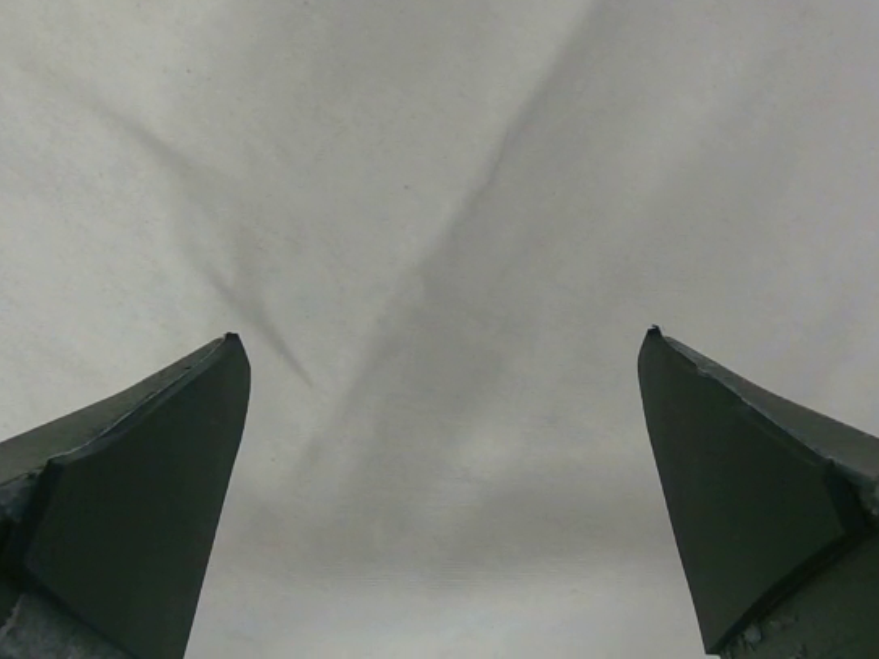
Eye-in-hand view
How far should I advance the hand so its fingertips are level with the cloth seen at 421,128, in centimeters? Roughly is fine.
10 cm
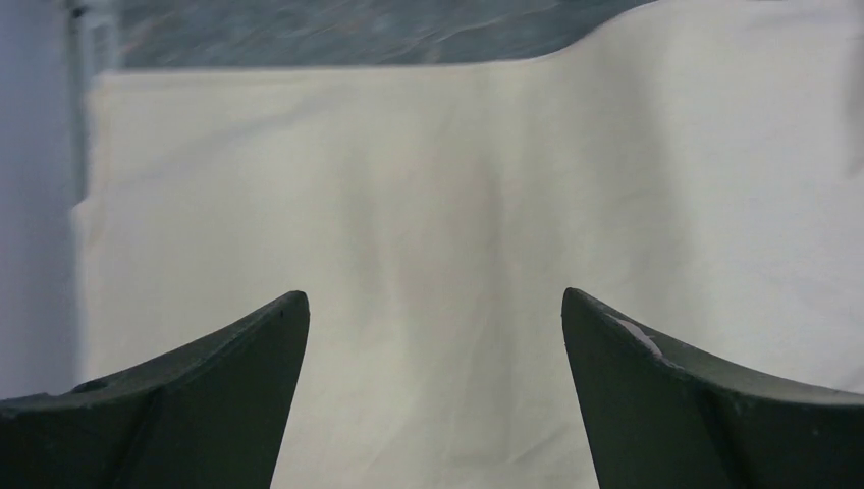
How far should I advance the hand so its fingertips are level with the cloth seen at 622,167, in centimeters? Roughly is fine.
19 cm
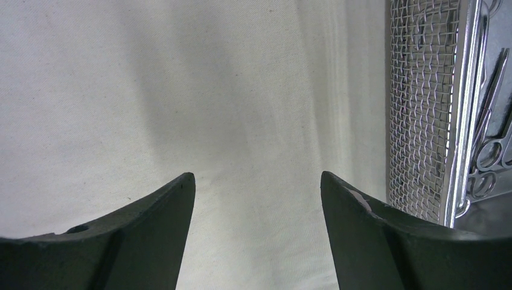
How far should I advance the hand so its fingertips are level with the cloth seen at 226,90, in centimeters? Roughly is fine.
6 cm
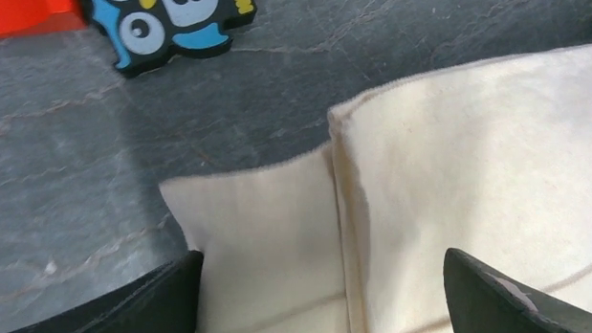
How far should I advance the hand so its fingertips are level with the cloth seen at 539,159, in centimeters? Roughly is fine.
5 cm
